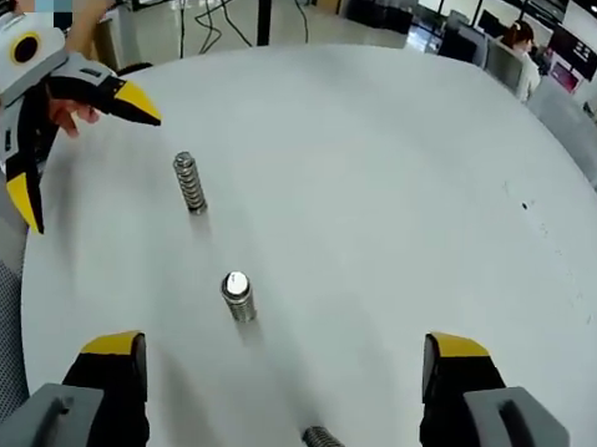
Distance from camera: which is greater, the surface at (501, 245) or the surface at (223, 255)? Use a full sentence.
Of the two, the surface at (501, 245) and the surface at (223, 255), the farther is the surface at (501, 245).
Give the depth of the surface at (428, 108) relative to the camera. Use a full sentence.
The camera sees the surface at (428, 108) at a depth of 36.7 cm.
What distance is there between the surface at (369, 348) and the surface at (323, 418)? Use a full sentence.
A straight line from the surface at (369, 348) to the surface at (323, 418) would be 5.7 cm long.
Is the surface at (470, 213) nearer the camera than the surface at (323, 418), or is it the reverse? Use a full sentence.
Of the surface at (323, 418) and the surface at (470, 213), the one nearer the lens is the surface at (323, 418).
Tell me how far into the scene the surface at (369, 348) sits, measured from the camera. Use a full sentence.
Judging by eye, the surface at (369, 348) is 16.1 cm from the camera.
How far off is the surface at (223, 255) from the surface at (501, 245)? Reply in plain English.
Straight-line distance, the surface at (501, 245) to the surface at (223, 255): 28.2 cm.
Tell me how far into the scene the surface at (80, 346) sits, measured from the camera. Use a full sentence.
Looking through the camera, the surface at (80, 346) is about 12.8 cm away.
